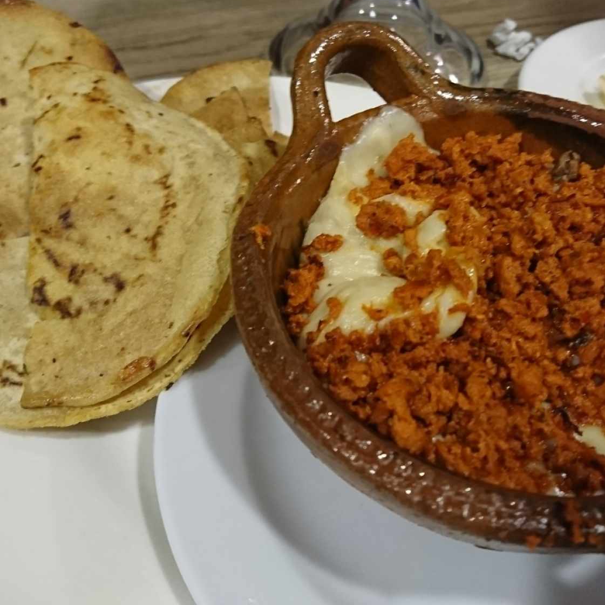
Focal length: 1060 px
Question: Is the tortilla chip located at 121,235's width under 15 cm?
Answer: yes

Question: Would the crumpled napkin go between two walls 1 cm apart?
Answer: no

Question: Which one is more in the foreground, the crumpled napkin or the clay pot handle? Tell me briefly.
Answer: That would be the clay pot handle.

